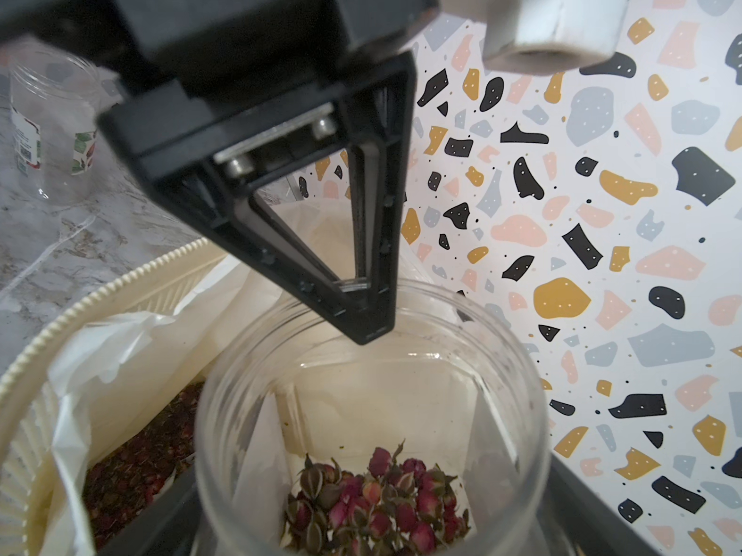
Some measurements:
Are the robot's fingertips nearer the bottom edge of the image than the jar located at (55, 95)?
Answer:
Yes
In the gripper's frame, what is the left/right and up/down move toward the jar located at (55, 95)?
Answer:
32.2 cm to the left, 9.8 cm up
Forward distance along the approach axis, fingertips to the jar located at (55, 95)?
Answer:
About 29.0 cm
